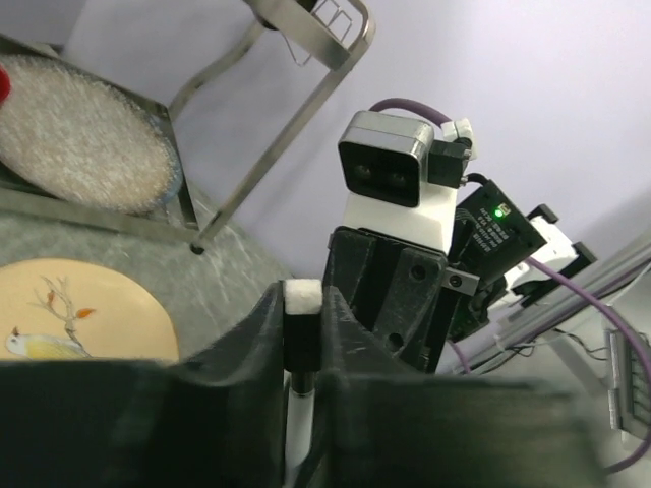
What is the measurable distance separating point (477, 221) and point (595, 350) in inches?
26.16

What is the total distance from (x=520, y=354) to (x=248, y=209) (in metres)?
0.60

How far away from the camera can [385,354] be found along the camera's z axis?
0.267ft

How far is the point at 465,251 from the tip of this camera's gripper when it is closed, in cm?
14.3

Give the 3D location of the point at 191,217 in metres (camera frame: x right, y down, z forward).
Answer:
(-0.205, -0.046, 0.617)

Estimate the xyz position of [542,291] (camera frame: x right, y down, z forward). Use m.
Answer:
(0.277, 0.057, 0.501)

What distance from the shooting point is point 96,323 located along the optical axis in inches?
16.40

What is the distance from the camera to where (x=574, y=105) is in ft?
2.10

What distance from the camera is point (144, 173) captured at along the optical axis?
0.59 meters

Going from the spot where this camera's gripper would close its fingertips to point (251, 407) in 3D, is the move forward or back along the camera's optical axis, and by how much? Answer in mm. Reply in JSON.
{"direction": "back", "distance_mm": 104}

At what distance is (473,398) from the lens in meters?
0.03

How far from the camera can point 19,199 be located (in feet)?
1.39

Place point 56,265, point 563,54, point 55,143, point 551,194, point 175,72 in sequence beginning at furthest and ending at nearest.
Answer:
point 175,72 → point 551,194 → point 563,54 → point 55,143 → point 56,265

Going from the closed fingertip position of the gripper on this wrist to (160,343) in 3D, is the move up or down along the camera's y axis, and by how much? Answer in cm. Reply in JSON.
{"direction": "down", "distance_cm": 9.0}

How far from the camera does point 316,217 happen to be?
0.79 m

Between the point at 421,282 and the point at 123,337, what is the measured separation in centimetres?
36.6

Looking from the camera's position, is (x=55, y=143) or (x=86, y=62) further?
(x=86, y=62)

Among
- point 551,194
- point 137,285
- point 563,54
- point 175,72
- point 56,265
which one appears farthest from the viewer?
point 175,72

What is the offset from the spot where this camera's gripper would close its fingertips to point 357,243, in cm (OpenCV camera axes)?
(2.2, -1.9, 4.6)

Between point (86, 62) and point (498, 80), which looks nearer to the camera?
point (498, 80)

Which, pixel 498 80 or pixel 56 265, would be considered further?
pixel 498 80

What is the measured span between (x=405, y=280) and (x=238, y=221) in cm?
67.1

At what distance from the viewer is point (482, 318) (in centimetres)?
32.2

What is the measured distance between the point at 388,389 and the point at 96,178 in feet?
1.93

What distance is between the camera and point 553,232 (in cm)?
45.8

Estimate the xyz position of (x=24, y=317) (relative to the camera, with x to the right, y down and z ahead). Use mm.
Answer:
(-282, 67, 371)

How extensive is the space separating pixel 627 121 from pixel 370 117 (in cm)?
66.0
